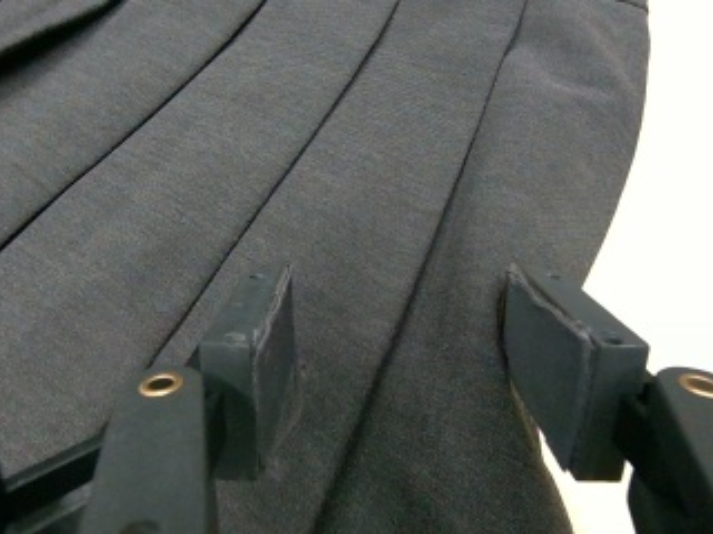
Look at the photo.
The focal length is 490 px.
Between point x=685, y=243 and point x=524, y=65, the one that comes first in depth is point x=685, y=243.
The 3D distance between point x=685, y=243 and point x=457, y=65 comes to 0.097m.
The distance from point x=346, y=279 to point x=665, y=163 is 0.115m.
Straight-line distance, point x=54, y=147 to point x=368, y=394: 0.148m.
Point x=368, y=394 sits 0.101m from the camera.
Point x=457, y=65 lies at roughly 0.178m from the camera.
